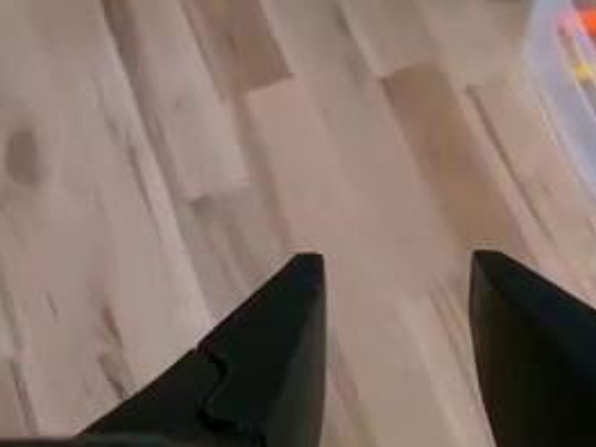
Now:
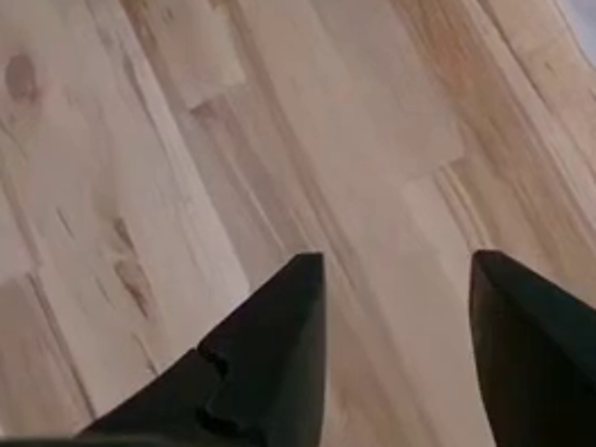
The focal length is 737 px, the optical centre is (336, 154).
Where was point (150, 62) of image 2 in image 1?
[154, 151]
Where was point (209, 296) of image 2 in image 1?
hidden
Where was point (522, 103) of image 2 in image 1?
[518, 223]
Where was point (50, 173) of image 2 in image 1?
[42, 256]
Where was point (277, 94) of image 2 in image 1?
[278, 194]
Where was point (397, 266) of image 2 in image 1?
[386, 380]
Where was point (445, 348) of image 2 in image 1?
out of view
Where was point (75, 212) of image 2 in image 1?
[64, 298]
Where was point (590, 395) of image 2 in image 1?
on the gripper
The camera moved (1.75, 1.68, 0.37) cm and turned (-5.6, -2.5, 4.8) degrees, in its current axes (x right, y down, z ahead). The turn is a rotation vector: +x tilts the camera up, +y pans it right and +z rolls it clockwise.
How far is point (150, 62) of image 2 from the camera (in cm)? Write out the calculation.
In image 1: (154, 151)
Lens distortion: small
Corrected for the turn = (154, 151) rotated by (5.6, 2.5, -4.8) degrees = (184, 93)
Disparity in x = 184 - 150 = 34 px
Pixels from centre = 184 - 336 = -152 px
Depth = (focal length × move right - pixels from centre × move ahead) / disparity = (737 × 1.75 - (-152) × 0.37) / 34 = (1289.75 - (-56.24)) / 34 = 1345.99 / 34 = 39.6 cm
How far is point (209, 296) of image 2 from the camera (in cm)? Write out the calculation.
In image 1: hidden, so can't triangulate
Estimated depth ≈ 36.0 cm
